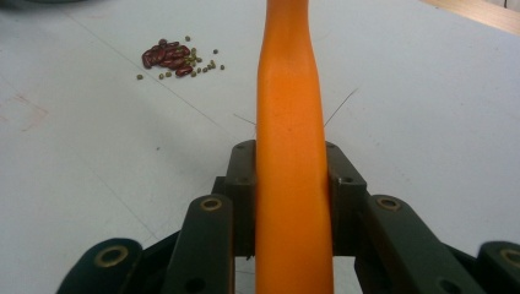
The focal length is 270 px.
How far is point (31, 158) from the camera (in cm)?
20.4
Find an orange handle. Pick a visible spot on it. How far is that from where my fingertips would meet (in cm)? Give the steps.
Where the fingertips would meet: at (280, 162), depth ≈ 11.2 cm
Orange handle: at (293, 213), depth ≈ 7.8 cm
Ahead = object depth - fingertip depth = 7.8 - 11.2 = -3.4 cm
Right of the fingertips ≈ 0.1 cm
Down from the fingertips ≈ 1.3 cm
Total distance = √(ahead² + right² + down²) = √((-3.4)² + 0.1² + 1.3²) = 3.6 cm
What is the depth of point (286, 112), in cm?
9.2
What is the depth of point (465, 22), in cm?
30.4
